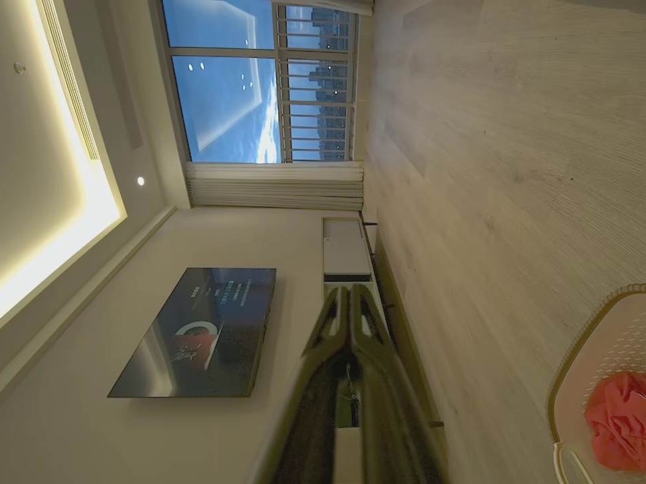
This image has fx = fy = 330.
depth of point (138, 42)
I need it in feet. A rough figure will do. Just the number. 12
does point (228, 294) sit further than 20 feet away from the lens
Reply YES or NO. NO
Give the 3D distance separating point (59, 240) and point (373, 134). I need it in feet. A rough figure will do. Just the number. 10
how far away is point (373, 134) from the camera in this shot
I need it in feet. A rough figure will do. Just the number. 11
